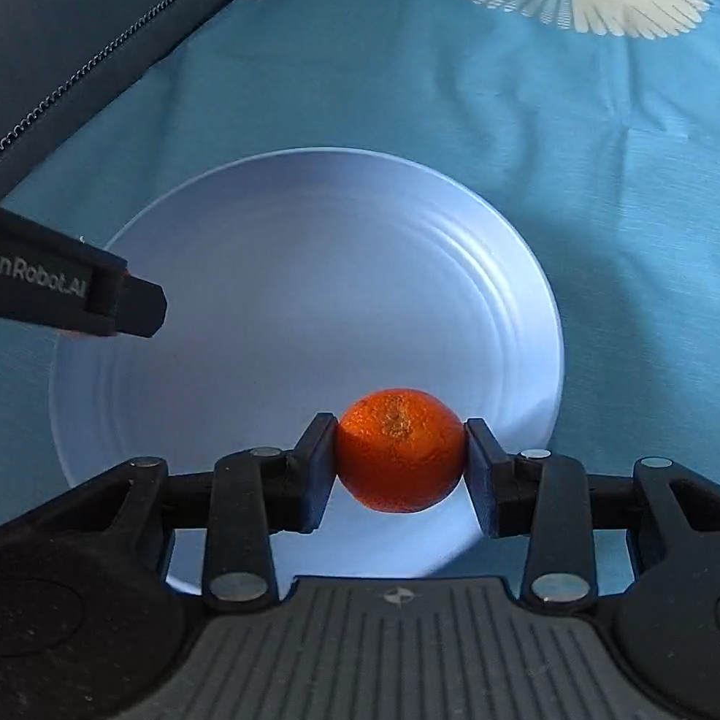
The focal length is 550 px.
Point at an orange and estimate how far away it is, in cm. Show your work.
Position in the image: (399, 445)
Edges: (400, 388), (400, 512)
Size in pixels = 512 − 388 = 124 px
True size ≈ 3.0 cm
Distance from the camera = focal length × true size ÷ size in pixels = 550 × 3.0 ÷ 124 = 13.3 cm
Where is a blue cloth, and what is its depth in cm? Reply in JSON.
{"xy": [712, 215], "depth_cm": 25.8}
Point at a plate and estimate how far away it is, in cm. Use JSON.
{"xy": [323, 277], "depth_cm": 23.3}
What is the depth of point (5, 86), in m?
0.25
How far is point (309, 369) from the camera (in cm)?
20.9
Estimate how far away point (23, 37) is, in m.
0.25
